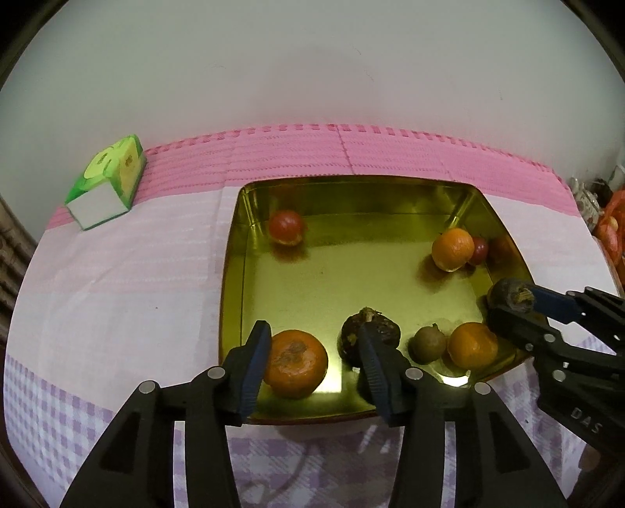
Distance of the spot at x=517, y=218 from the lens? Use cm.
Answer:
~24.9cm
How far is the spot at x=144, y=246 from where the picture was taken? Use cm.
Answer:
~21.0cm
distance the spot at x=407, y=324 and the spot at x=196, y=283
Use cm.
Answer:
~17.6cm
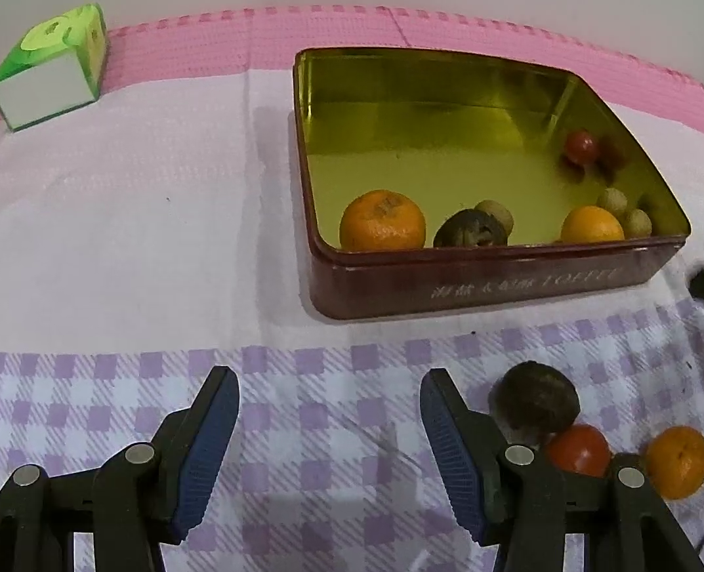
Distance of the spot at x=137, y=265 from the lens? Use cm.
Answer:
~19.6cm
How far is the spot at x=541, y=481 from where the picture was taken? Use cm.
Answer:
~6.8cm
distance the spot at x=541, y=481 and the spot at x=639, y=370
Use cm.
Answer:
~17.6cm
